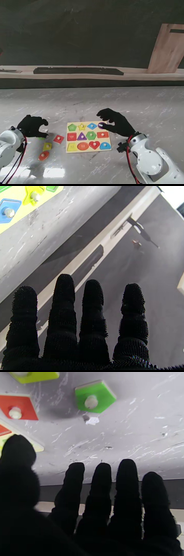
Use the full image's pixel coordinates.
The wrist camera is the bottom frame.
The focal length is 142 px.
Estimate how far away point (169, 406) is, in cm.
15.7
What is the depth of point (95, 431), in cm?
21.0
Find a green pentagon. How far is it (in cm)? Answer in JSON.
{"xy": [94, 397], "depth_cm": 14.3}
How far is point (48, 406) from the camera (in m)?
0.168
